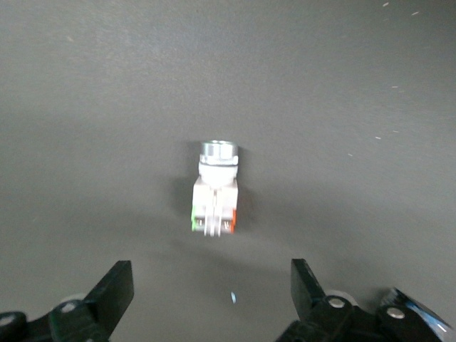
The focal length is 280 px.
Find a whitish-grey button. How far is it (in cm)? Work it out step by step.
Position in the image: (215, 192)
Opposite edges: (193, 186), (238, 190)
Span in pixels = √((238 − 193)² + (190 − 186)²) = 45 px
Real span ≈ 3.0 cm
Depth = focal length × real span / span in pixels = 280 × 3.0 / 45 = 18.7 cm
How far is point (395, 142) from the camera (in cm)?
21.7
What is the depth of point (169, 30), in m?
0.201
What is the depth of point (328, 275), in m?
0.235
